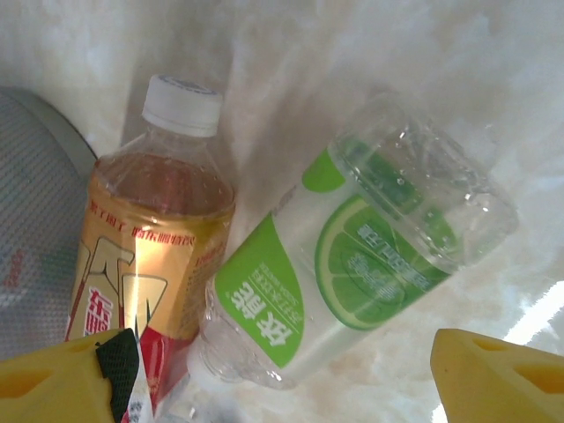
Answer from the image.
<question>If a wiper moved leftward across the whole photo, which would it pass later, the green-labelled bottle at (x=352, y=273) or the red-and-gold bottle at (x=150, y=238)?</question>
<answer>the red-and-gold bottle</answer>
<question>If you cut the photo vertically between the green-labelled bottle at (x=352, y=273) and the red-and-gold bottle at (x=150, y=238), would the red-and-gold bottle at (x=150, y=238) be on the right-hand piece?</question>
<answer>no</answer>
